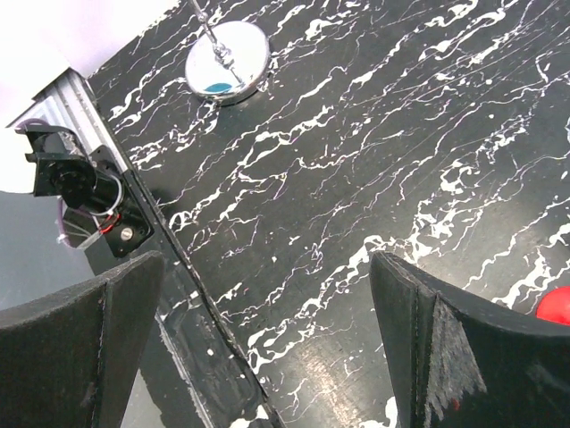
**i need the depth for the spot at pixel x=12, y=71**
around 614 mm

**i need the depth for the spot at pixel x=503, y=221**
around 380 mm

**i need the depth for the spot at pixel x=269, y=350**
around 409 mm

